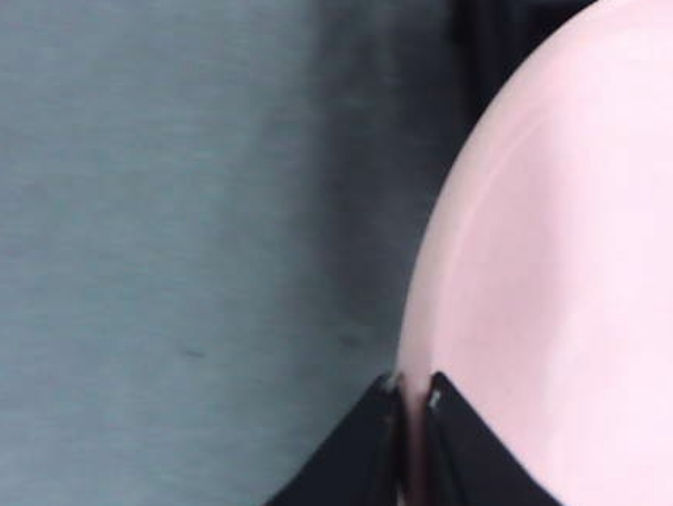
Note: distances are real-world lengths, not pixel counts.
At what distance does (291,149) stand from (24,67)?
14.3cm

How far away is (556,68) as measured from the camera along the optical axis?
0.474 feet

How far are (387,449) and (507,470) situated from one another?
0.059 ft

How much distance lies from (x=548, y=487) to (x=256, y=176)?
256 millimetres

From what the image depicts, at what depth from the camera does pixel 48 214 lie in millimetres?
374

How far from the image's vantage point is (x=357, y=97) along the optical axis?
0.37 m

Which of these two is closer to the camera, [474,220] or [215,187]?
[474,220]

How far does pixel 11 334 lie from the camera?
36.7 cm

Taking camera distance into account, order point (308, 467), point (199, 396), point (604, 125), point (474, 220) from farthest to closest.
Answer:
point (199, 396) → point (604, 125) → point (474, 220) → point (308, 467)

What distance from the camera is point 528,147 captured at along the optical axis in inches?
5.54

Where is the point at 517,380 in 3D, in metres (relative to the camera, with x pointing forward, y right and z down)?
(0.142, 0.036, 0.026)

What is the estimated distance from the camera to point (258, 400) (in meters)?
0.35

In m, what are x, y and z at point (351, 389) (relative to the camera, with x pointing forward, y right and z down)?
(0.352, 0.008, 0.066)

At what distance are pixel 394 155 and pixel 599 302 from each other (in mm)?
222

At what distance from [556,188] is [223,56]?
0.889ft

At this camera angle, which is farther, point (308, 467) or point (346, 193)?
point (346, 193)

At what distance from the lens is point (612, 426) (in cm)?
15.6

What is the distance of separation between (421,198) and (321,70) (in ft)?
0.28

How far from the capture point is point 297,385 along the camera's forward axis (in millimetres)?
354

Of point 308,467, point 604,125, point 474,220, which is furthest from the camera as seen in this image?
point 604,125

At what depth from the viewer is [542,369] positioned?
0.479ft

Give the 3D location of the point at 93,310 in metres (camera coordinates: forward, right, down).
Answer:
(0.366, -0.117, 0.028)

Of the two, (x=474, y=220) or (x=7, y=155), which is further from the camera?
(x=7, y=155)
